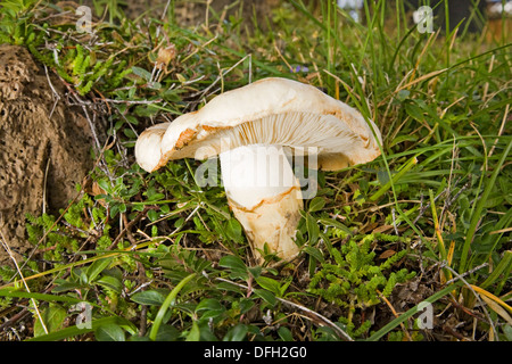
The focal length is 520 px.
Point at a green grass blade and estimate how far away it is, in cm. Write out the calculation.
Pixel: (411, 313)
Endpoints: (366, 340), (460, 282)
Apparent size = sqrt((460 - 366)^2 + (340 - 282)^2) = 110 px
Physical size ≈ 4.3 cm
Distance = focal length * physical size / apparent size = 520 * 4.3 / 110 = 20.3 cm
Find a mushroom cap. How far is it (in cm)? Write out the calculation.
Pixel: (265, 127)
Endpoints: (138, 139), (372, 123)
Apparent size = sqrt((372 - 138)^2 + (139 - 123)^2) = 235 px
Physical size ≈ 10.3 cm
Distance = focal length * physical size / apparent size = 520 * 10.3 / 235 = 22.8 cm
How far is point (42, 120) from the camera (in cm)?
27.2
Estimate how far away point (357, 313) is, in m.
0.229
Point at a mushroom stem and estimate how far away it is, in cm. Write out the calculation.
Pixel: (263, 197)
Endpoints: (246, 146), (286, 259)
Apparent size = sqrt((286 - 246)^2 + (259 - 146)^2) = 120 px
Physical size ≈ 6.1 cm
Distance = focal length * physical size / apparent size = 520 * 6.1 / 120 = 26.4 cm
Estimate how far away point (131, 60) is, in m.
0.320
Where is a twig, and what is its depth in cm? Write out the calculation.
Pixel: (302, 308)
Endpoints: (216, 278), (353, 339)
Apparent size = sqrt((353 - 216)^2 + (339 - 278)^2) = 150 px
Physical size ≈ 5.9 cm
Distance = focal length * physical size / apparent size = 520 * 5.9 / 150 = 20.5 cm
